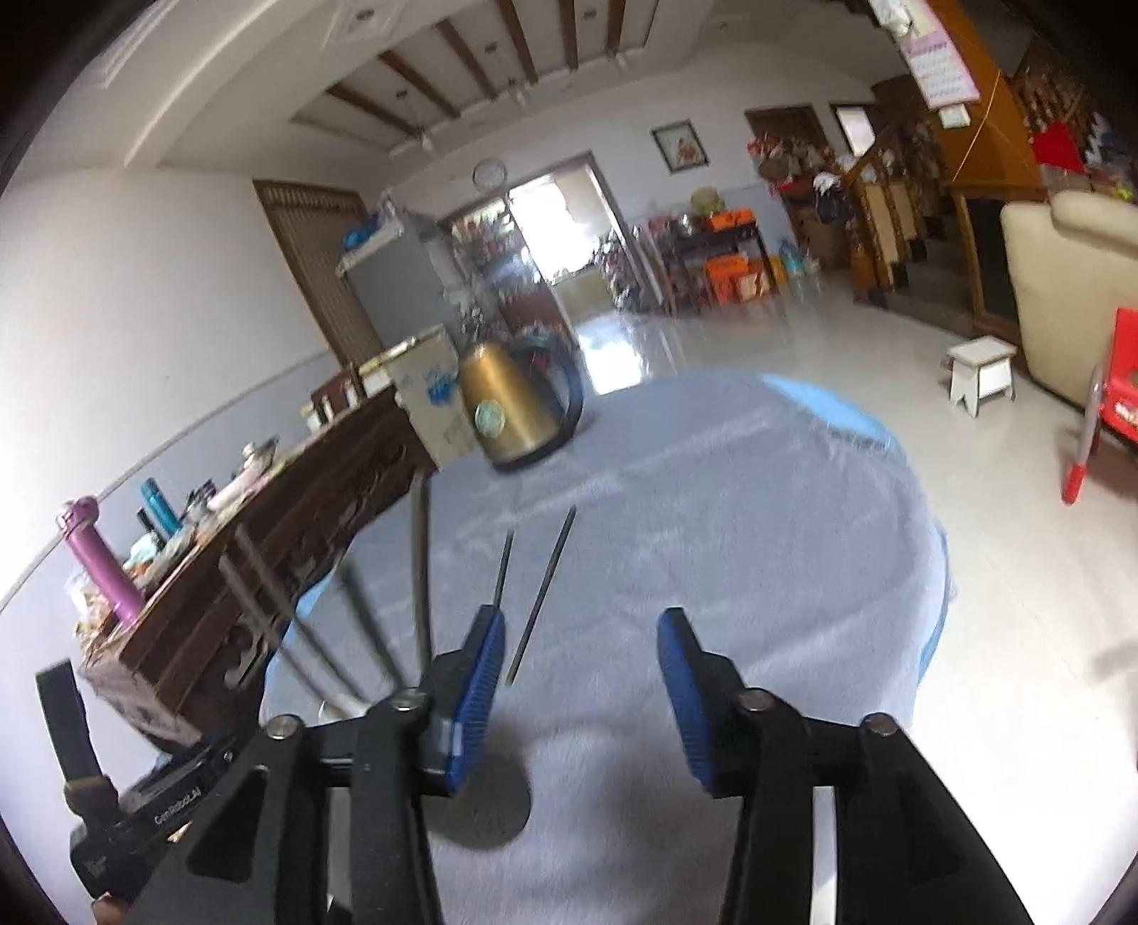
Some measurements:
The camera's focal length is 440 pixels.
(1) Can I get the width of the gold kettle?
Solution: around 18.7 centimeters
(2) Give the 3D distance separating the gold kettle @ x=519, y=419 and the thin dark utensil handle @ x=570, y=515.
Solution: around 21.9 centimeters
